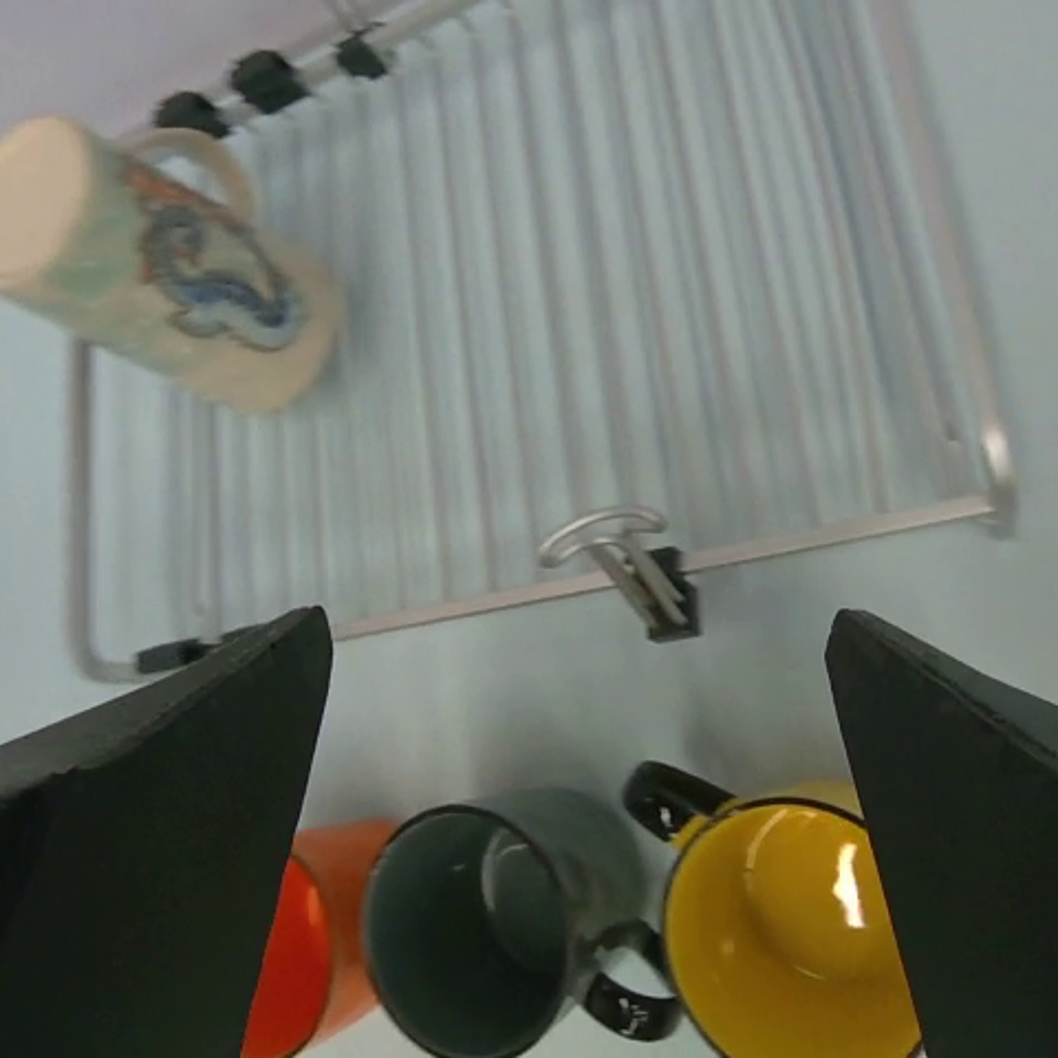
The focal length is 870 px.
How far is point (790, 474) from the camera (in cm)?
37.3
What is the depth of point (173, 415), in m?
0.54
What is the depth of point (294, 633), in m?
0.14
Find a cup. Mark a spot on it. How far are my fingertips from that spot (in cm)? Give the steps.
Where the fingertips would meet: pixel (578, 632), depth: about 14.9 cm
Cup: pixel (499, 902), depth: about 38.3 cm
Ahead = object depth - fingertip depth = 38.3 - 14.9 = 23.4 cm
Right of the fingertips: about -3.7 cm
Down from the fingertips: about 14.7 cm
Distance = sqrt(ahead^2 + right^2 + down^2) = sqrt(23.4^2 + (-3.7)^2 + 14.7^2) = 27.9 cm
